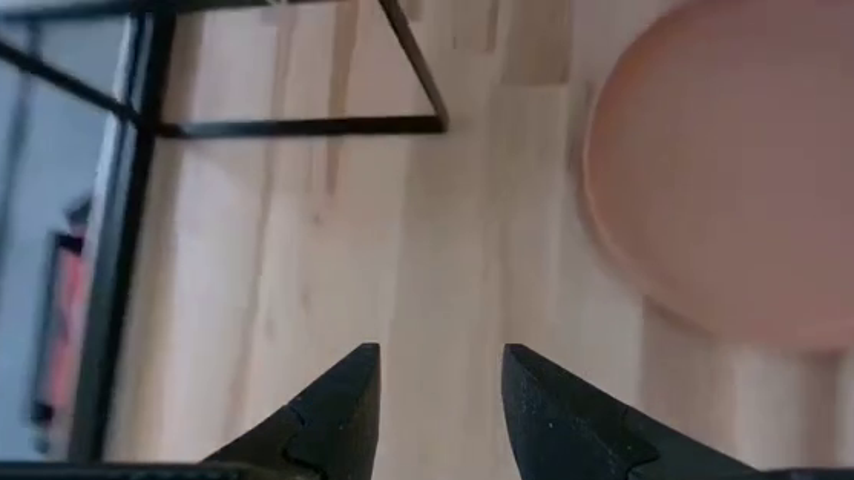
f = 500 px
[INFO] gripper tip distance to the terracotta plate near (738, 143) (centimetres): 23.8
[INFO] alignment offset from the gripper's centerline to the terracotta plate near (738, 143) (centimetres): right by 16.4, up by 3.5
